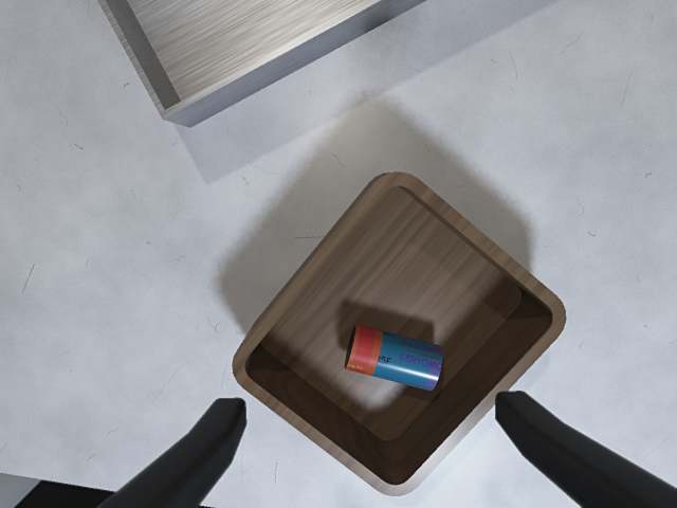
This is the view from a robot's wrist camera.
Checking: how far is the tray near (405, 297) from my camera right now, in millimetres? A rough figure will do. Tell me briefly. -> Somewhere near 284 mm.
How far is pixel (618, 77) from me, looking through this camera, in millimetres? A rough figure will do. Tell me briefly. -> The camera is 265 mm from pixel (618, 77).
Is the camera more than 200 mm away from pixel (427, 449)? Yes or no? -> yes
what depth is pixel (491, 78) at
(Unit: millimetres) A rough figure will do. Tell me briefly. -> The camera is 266 mm from pixel (491, 78).
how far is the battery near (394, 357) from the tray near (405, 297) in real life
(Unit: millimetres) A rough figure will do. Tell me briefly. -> 38 mm or so.
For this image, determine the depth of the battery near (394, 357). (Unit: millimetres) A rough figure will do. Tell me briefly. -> The battery near (394, 357) sits about 263 mm away.
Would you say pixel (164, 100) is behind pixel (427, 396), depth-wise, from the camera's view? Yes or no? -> no
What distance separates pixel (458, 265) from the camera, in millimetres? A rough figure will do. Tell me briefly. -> It's about 280 mm away.
